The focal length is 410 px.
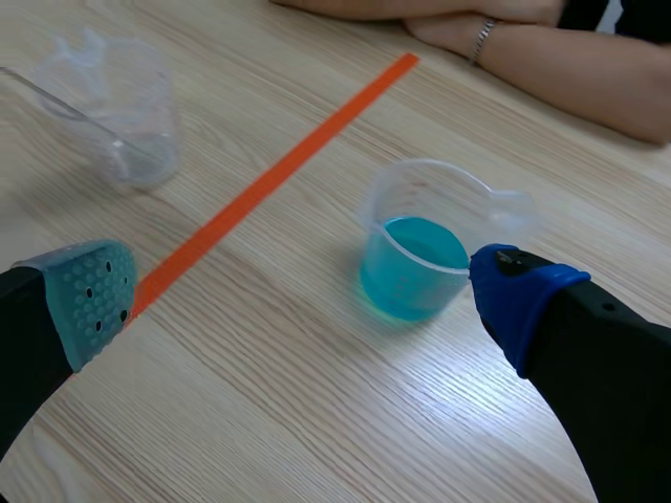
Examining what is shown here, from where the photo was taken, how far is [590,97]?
436mm

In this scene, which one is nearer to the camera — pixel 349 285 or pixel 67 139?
pixel 349 285

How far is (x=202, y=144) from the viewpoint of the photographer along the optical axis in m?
0.388

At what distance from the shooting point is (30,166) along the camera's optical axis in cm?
35.6

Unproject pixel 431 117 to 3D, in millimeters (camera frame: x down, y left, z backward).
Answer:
(-141, -95, -438)

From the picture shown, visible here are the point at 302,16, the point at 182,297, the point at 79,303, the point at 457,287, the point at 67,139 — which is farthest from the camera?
the point at 302,16

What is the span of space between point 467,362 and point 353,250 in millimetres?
123

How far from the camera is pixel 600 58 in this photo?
0.418 m

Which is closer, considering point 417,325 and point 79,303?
point 79,303

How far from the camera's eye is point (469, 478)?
262 millimetres

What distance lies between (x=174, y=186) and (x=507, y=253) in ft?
1.066

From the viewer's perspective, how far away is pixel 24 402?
0.079m

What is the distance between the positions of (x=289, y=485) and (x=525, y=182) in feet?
1.105

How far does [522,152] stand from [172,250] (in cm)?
35.2

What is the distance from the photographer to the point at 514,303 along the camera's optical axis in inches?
3.72

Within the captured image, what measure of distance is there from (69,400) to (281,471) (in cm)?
14.4

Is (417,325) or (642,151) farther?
(642,151)

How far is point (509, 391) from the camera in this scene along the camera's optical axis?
29.3 centimetres

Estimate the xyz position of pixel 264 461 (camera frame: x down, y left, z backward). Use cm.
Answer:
(13.3, 4.8, -25.5)

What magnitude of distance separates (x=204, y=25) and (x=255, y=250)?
32.5 cm

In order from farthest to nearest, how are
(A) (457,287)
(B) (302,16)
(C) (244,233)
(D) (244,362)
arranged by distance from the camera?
(B) (302,16)
(C) (244,233)
(D) (244,362)
(A) (457,287)

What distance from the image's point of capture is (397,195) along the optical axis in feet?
0.980

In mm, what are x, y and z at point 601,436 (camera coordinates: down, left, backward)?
(34, -46, -72)
